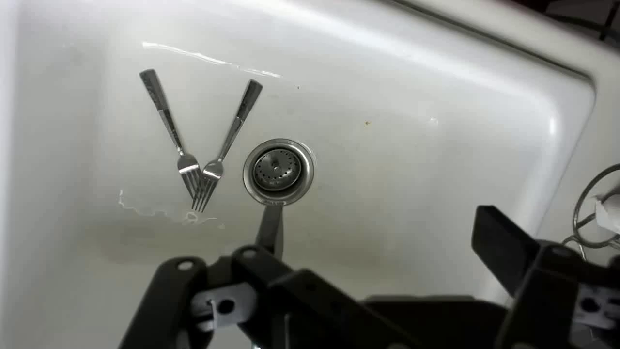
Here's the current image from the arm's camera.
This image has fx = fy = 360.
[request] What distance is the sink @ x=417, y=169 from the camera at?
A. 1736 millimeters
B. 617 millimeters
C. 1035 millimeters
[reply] B
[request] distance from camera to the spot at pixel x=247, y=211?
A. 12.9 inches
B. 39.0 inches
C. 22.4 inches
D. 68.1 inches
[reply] C
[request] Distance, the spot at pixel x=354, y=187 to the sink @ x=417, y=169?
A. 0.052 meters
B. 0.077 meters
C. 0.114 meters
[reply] C
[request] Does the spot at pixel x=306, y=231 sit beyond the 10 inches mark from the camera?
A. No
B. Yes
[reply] B
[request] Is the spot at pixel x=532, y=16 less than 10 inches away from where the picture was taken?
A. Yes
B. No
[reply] B
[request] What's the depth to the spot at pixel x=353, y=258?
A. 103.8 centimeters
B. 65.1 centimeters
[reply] B
